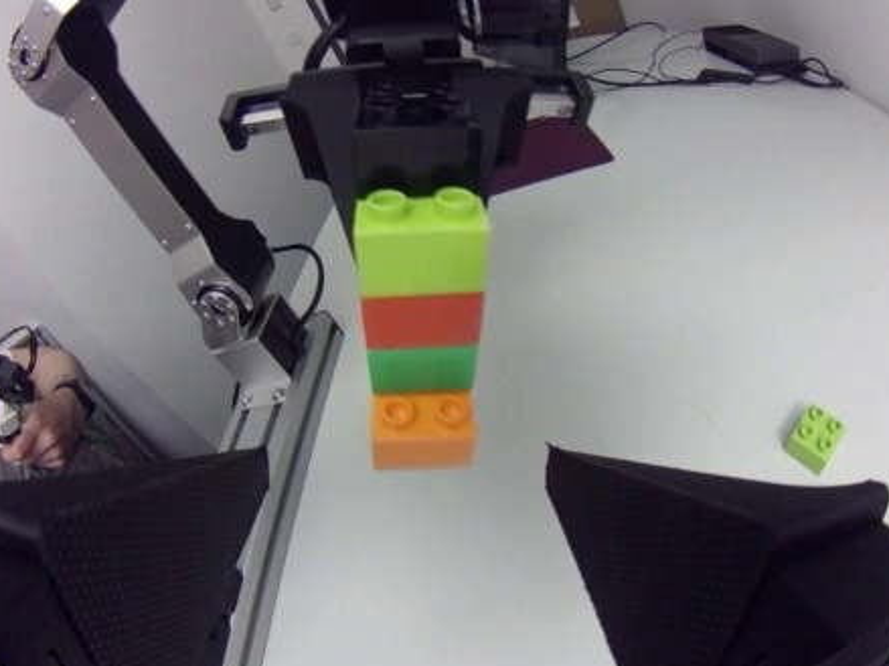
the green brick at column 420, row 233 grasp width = 31 mm.
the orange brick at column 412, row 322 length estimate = 30 mm.
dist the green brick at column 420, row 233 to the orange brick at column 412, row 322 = 24 mm.
